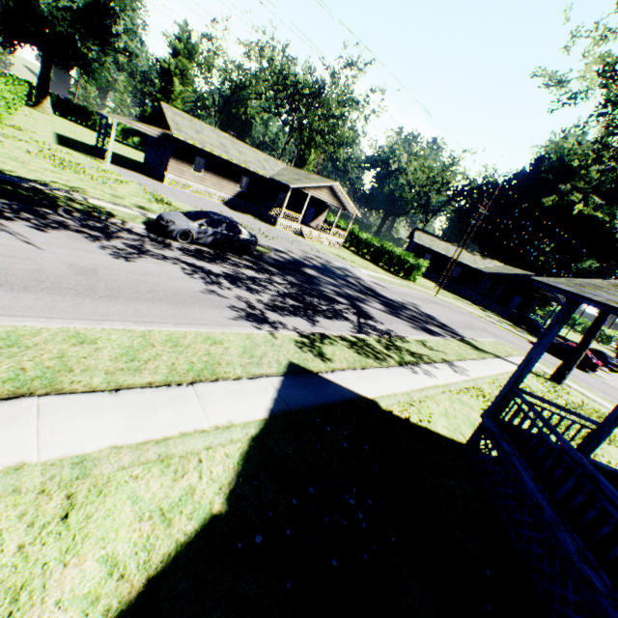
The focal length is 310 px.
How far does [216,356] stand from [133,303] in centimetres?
286

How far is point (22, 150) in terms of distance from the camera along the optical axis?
18.9 meters

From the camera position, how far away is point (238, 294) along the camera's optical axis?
11398 millimetres

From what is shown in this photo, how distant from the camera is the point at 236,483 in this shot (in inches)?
181

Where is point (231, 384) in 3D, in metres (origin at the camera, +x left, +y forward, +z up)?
(1.63, 6.46, -1.59)

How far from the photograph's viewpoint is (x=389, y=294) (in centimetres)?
2384

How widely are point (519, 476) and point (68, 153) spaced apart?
32827mm

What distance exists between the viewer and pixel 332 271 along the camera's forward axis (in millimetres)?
22781

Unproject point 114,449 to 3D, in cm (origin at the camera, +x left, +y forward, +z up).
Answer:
(267, 423, -193)

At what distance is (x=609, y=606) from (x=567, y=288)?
499 cm

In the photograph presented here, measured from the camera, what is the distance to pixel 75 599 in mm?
2908

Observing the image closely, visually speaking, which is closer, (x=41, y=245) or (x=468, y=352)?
(x=41, y=245)

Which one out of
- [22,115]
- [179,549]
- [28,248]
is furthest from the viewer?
[22,115]

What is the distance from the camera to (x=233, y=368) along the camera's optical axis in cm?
700

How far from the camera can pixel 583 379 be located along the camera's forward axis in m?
23.8

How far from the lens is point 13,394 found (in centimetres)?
438

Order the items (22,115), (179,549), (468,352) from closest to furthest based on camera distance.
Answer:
(179,549) → (468,352) → (22,115)

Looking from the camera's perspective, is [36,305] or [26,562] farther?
[36,305]

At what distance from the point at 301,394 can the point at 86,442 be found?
411cm

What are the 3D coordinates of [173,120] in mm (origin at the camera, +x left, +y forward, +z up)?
(12582, 28656, 17507)

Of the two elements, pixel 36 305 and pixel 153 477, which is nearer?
pixel 153 477

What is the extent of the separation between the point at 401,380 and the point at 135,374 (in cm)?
762

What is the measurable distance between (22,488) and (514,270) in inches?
2060
